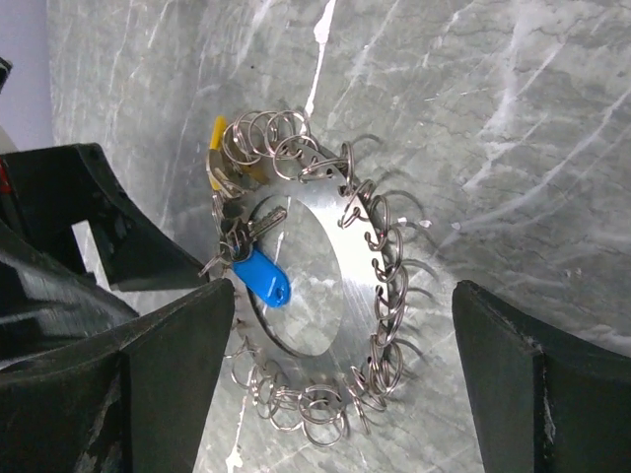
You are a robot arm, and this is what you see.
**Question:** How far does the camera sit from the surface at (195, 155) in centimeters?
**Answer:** 29.4 centimeters

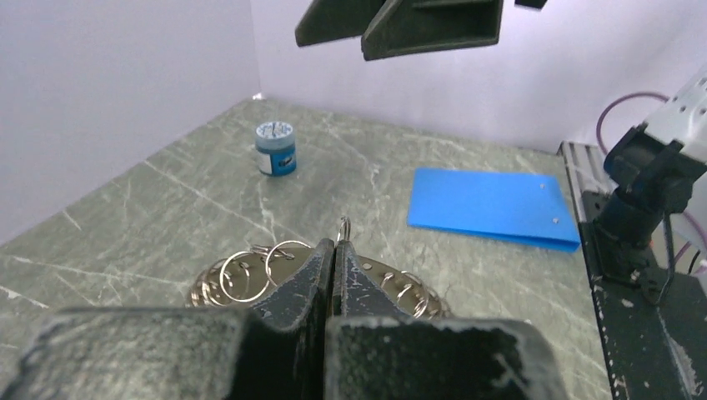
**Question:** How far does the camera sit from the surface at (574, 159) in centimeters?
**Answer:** 67.9 centimeters

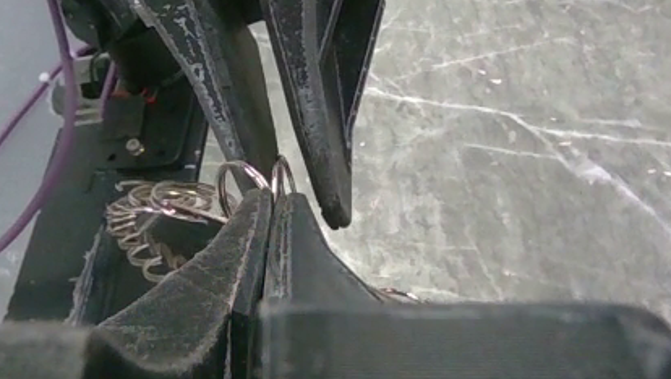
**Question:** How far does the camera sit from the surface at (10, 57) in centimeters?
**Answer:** 61.8 centimeters

